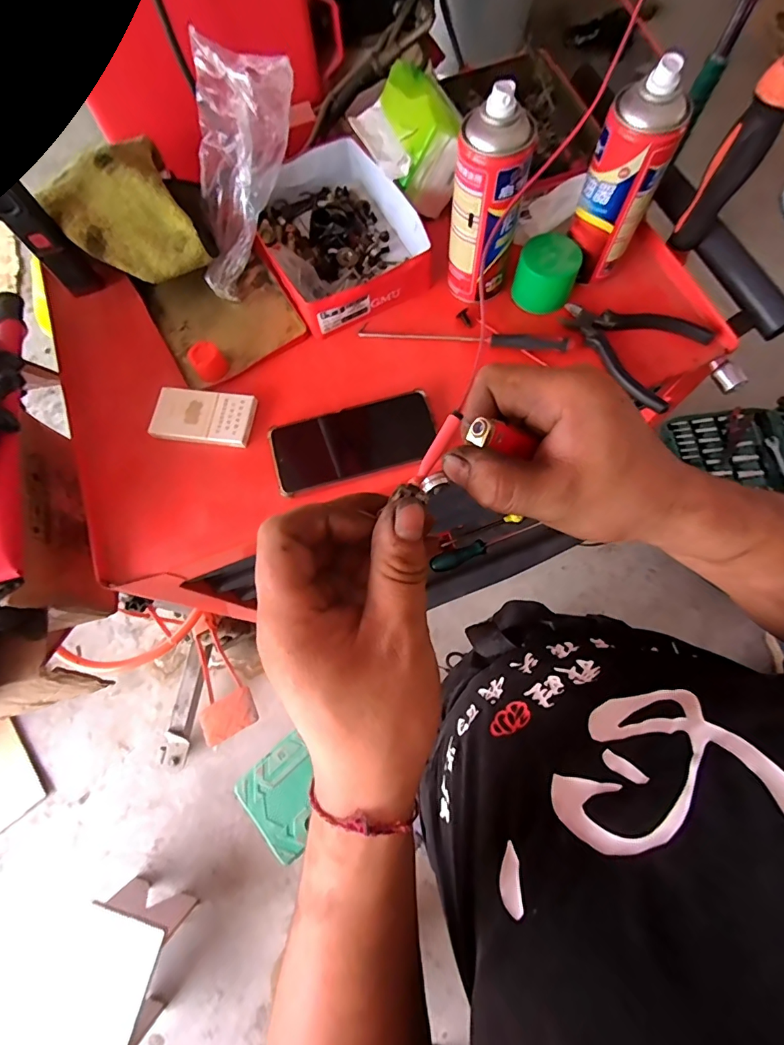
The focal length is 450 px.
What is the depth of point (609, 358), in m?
0.463
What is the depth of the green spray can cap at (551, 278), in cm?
48.6
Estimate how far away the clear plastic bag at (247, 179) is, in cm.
46.8
